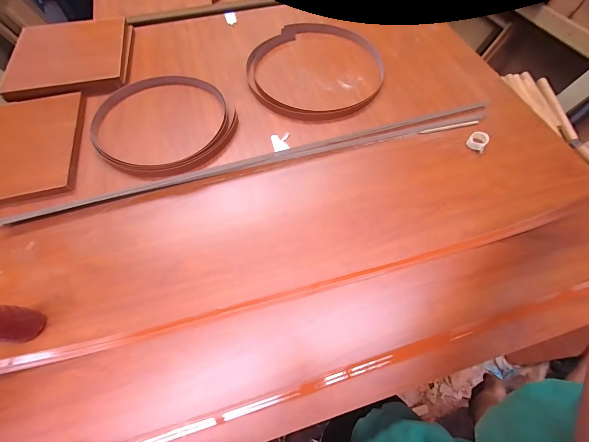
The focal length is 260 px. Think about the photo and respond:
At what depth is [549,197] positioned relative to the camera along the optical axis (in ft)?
1.92

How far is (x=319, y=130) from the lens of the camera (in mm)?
633

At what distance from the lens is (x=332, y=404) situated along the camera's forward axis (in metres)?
0.42

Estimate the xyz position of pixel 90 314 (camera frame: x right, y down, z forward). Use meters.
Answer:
(-0.366, 0.169, 0.470)

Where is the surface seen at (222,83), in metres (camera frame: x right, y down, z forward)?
(-0.192, -0.366, 0.697)

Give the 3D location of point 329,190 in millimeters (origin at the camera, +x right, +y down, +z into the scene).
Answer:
(80, -68, 591)

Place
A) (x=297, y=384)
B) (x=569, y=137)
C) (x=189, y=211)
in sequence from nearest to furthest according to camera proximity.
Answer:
(x=297, y=384), (x=189, y=211), (x=569, y=137)

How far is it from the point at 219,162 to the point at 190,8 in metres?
0.66

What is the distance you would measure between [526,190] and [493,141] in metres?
0.15

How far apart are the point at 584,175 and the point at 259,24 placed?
3.196 feet

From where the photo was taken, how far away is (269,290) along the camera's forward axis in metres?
0.49

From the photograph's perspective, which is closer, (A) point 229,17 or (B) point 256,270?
(B) point 256,270

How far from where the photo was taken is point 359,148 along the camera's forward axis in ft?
2.14

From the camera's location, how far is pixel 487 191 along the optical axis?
607 mm

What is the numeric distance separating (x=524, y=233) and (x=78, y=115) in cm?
103.3

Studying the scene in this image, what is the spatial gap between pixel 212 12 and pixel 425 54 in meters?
0.69

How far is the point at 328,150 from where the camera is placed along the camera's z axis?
645 millimetres

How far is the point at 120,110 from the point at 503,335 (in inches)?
37.21

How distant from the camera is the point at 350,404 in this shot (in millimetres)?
415

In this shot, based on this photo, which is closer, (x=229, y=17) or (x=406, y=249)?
(x=406, y=249)

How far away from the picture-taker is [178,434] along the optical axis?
0.40m

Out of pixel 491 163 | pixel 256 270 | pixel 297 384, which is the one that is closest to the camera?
pixel 297 384

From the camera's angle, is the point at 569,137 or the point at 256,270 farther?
the point at 569,137
